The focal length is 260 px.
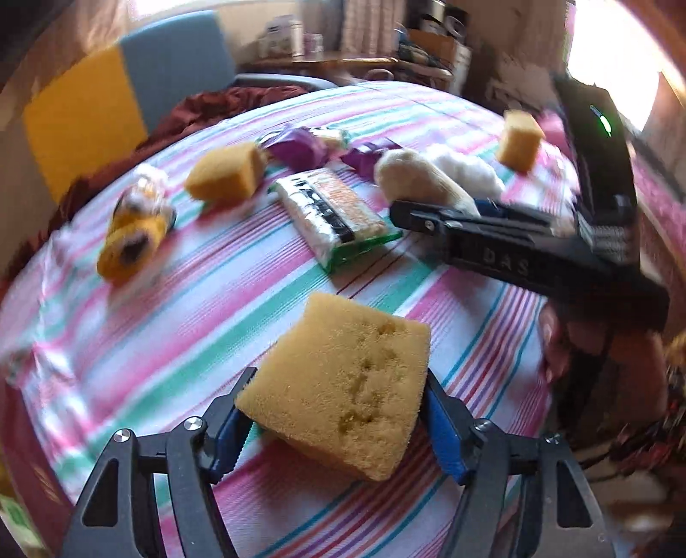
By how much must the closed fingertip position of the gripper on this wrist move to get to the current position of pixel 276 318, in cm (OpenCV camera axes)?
(-3.4, -2.4, 1.4)

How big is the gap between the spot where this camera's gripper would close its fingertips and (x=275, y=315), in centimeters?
4.5

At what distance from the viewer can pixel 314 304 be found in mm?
110

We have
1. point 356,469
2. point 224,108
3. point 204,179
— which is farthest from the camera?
point 224,108

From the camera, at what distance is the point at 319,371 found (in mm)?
91

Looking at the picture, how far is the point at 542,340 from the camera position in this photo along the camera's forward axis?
0.136m

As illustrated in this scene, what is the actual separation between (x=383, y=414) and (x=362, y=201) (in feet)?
0.473

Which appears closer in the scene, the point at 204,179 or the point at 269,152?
the point at 204,179

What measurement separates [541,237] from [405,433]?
0.096 meters

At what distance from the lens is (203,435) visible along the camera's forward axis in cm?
6.7

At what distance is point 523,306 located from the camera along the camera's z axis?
14.9 cm

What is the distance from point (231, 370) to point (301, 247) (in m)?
0.093

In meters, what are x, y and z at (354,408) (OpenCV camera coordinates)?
(0.006, 0.037, 0.084)

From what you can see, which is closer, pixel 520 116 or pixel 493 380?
pixel 493 380

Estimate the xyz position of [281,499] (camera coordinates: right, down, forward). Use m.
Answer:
(-0.025, 0.088, 0.090)

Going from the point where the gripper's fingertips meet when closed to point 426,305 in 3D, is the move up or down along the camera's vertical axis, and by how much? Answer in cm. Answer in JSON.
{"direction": "up", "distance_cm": 3.1}

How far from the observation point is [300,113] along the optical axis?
34.1cm

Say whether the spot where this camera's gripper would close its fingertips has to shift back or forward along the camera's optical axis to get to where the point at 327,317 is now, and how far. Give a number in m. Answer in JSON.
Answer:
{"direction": "back", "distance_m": 0.025}

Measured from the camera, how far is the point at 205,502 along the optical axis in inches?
1.65

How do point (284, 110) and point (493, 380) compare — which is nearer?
point (493, 380)

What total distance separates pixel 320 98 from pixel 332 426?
53.2 centimetres

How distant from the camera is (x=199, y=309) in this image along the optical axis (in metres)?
0.147

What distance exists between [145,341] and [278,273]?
99 mm

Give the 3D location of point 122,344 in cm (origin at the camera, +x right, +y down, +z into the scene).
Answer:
(-14.3, 3.0, 13.0)

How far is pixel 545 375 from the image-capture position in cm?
12.3

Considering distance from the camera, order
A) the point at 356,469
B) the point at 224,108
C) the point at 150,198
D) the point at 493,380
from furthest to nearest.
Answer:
the point at 224,108 → the point at 150,198 → the point at 493,380 → the point at 356,469

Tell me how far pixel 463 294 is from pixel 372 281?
5.9 centimetres
